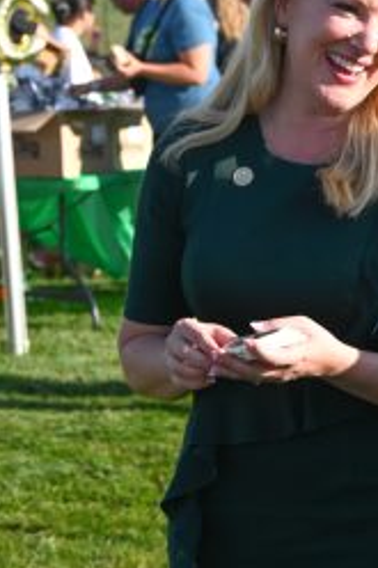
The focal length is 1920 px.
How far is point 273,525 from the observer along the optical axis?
8.86ft

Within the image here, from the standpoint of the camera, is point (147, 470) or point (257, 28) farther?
point (147, 470)

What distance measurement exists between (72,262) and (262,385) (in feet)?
25.8

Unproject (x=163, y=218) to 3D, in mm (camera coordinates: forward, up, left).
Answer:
(2832, 96, 37)

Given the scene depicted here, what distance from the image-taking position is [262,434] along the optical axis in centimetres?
271

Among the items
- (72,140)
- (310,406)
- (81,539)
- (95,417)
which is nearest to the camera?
(310,406)

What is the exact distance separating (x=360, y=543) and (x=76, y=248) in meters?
8.27

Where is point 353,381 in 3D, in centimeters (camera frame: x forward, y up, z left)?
(264, -13, -23)

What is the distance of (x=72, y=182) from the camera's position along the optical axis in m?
9.95

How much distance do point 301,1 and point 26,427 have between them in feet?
17.2

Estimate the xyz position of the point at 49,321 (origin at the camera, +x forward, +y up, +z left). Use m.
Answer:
(10.28, -0.20, 0.74)

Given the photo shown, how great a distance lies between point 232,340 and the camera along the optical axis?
8.38 ft

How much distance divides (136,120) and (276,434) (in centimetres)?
799

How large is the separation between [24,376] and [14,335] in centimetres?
53

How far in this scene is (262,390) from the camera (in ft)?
8.92

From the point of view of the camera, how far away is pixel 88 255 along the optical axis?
35.7ft

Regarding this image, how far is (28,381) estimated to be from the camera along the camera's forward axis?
28.6 ft

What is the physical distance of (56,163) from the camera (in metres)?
9.99

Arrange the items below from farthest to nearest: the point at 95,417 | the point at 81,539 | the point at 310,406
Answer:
1. the point at 95,417
2. the point at 81,539
3. the point at 310,406

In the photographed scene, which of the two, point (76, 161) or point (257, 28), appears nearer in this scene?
point (257, 28)

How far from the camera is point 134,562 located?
19.5 ft

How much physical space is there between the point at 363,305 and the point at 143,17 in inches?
278
